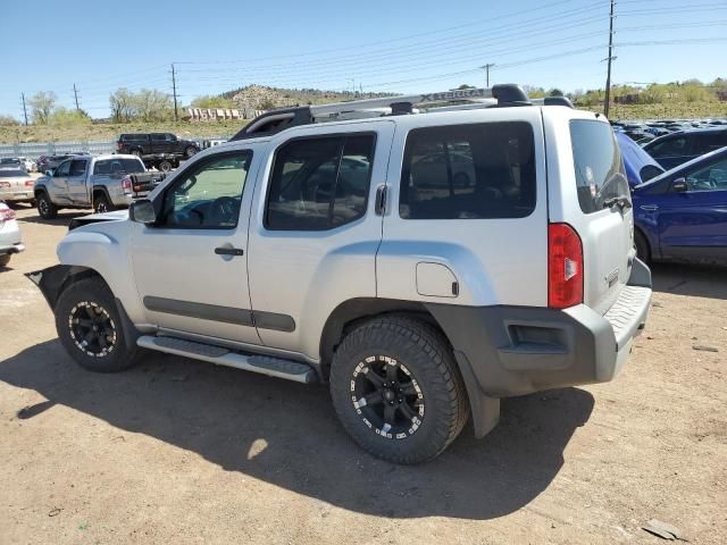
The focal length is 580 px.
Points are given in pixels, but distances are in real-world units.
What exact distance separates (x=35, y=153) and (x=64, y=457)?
59.8m

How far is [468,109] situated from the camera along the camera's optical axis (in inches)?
129

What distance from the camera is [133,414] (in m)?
4.15

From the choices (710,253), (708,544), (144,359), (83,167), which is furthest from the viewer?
(83,167)

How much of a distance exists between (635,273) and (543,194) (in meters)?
1.63

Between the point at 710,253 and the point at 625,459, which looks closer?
the point at 625,459

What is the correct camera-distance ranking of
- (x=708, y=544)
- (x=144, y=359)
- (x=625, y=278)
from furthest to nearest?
1. (x=144, y=359)
2. (x=625, y=278)
3. (x=708, y=544)

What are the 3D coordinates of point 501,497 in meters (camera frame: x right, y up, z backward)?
(0.72, -1.17, -3.01)

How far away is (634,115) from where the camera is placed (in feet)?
245

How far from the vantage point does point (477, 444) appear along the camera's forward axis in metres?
3.54

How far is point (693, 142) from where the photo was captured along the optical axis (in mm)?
11586

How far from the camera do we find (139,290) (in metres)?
4.47

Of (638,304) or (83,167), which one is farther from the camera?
(83,167)

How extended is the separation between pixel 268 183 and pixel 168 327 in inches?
59.3

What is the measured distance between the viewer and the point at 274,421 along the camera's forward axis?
156 inches

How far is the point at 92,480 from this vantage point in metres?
3.32

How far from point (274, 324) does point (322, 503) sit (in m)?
1.19

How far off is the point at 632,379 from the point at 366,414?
2194mm

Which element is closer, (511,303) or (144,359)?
(511,303)

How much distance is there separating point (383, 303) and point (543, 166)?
1126 millimetres

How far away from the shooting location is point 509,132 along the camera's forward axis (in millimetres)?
2920

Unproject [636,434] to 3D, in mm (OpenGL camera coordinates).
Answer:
(1680, -996, -3572)

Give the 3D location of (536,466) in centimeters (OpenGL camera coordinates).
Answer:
(98, -110, -329)
